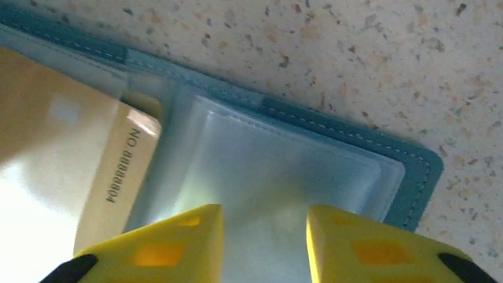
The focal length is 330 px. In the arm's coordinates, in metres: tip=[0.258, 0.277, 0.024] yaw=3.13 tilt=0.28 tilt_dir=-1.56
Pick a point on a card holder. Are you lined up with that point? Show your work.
Card holder: pixel (326, 139)
Where the gripper would land: (265, 203)
Offset right in the image ≈ 0.019 m
Offset up in the image ≈ 0.020 m
Image right, in the arm's axes = (cos(yaw), sin(yaw)) = (cos(3.13), sin(3.13)) = (-1.000, 0.012)
Image up, in the arm's axes = (-sin(yaw), cos(yaw)) = (-0.012, -1.000)
Move = offset right × image right + offset up × image up = 0.019 × (-1.000, 0.012) + 0.020 × (-0.012, -1.000) = (-0.019, -0.020) m
Goal = tip + move = (0.258, 0.277) + (-0.019, -0.020) = (0.239, 0.257) m
Length of the move = √((-0.019)² + (-0.020)²) = 0.028 m
Lined up (within 0.02 m)? 0.028 ≥ 0.02, so no
